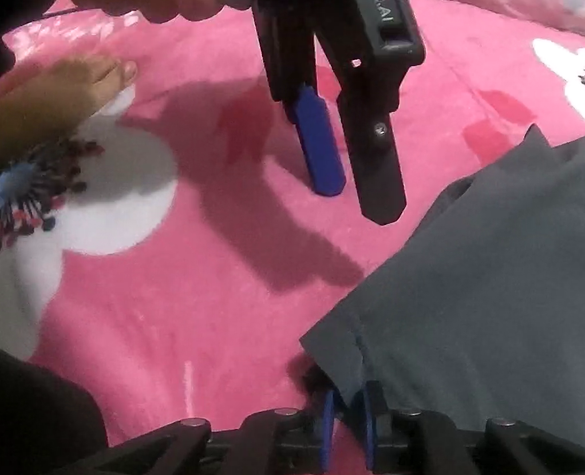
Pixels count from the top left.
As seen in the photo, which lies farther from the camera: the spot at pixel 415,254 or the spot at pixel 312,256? the spot at pixel 312,256
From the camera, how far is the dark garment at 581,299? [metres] 0.190 meters
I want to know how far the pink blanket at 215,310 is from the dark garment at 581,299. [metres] 0.188 meters
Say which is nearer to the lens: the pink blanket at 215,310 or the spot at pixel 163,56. the pink blanket at 215,310
